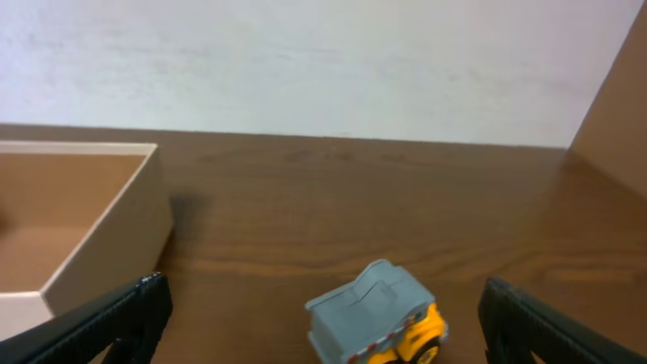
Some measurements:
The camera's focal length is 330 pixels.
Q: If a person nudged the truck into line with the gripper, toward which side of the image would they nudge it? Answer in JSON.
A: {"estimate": "left"}
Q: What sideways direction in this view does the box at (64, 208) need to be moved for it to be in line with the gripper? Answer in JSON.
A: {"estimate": "right"}
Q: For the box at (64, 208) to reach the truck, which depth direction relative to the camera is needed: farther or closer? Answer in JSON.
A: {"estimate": "closer"}
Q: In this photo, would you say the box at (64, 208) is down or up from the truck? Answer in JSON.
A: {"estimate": "up"}
